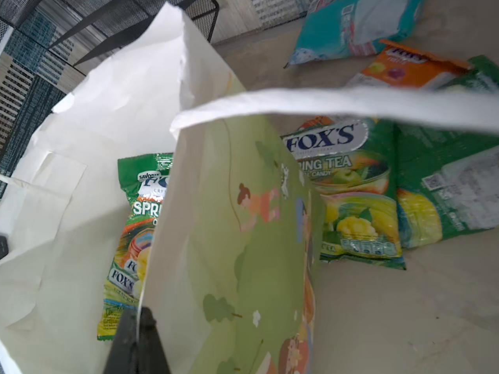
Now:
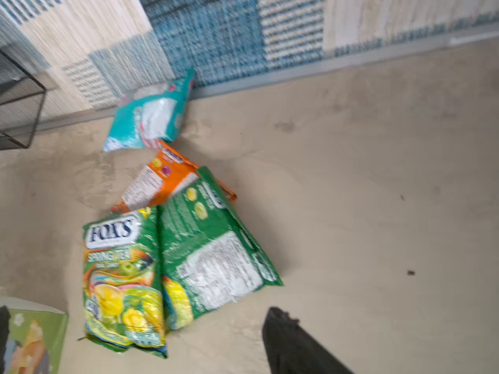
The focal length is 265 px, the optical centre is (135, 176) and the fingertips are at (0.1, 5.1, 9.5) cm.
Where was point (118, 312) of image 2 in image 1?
[331, 220]
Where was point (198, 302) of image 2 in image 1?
[457, 219]
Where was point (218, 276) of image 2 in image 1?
out of view
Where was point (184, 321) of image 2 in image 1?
[426, 239]
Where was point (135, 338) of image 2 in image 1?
[353, 247]
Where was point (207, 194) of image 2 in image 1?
[488, 89]
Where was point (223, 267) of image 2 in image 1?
out of view
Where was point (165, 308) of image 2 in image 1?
[399, 221]
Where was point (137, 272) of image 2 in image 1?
[362, 180]
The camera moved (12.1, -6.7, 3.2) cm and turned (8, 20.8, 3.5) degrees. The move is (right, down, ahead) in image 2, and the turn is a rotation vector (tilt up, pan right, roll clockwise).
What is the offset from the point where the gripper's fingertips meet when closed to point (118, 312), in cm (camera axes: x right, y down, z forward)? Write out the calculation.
Match in image 1: (331, 220)
Lens distortion: small
Without the rotation = (331, 220) rotated by (-8, -20.8, -3.5) degrees = (215, 241)
Disparity in x = 215 − 118 = 97 px
Pixels from centre = 215 − 135 = 80 px
Depth = (focal length × move right − pixels from centre × move ahead) / disparity = (265 × 12.1 − 80 × 3.2) / 97 = (3206.5 − 256) / 97 = 2950.5 / 97 = 30.4 cm
Right of the camera ≈ -1.9 cm
Down from the camera ≈ 14.6 cm
Offset = (right, down, depth) − fingertips = (-1.9, 14.6, 30.4) − (0.1, 5.1, 9.5) = (-2.0, 9.5, 20.9) cm
Would the fingertips close on that exact spot? no
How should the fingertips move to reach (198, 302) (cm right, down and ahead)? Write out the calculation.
Match in image 1: (457, 219)
Lens distortion: small
Without the rotation = (457, 219) rotated by (-8, -20.8, -3.5) degrees = (293, 229)
Disparity in x = 293 − 198 = 95 px
Pixels from centre = 293 − 135 = 158 px
Depth = (focal length × move right − pixels from centre × move ahead) / disparity = (265 × 12.1 − 158 × 3.2) / 95 = (3206.5 − 505.6) / 95 = 2700.9 / 95 = 28.4 cm
Right of the camera ≈ 6.9 cm
Down from the camera ≈ 12.7 cm
Offset = (right, down, depth) − fingertips = (6.9, 12.7, 28.4) − (0.1, 5.1, 9.5) = (6.8, 7.6, 18.9) cm
Would the fingertips close on that exact spot? no
